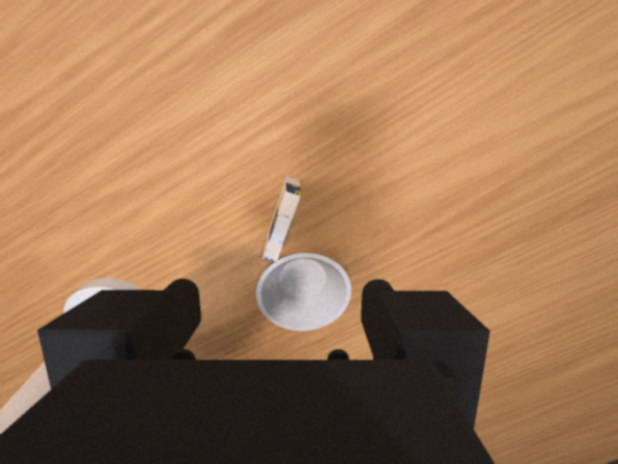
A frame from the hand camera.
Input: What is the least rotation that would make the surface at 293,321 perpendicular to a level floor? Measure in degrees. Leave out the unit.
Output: 32
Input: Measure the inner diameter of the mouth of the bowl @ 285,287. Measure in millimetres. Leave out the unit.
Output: 90
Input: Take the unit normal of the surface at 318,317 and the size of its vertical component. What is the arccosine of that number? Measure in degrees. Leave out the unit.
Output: 59
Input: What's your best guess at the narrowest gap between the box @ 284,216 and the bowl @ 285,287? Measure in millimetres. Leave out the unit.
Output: 5
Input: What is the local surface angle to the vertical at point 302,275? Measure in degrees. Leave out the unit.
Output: 90
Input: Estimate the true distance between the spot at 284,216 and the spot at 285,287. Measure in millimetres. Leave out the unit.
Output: 115
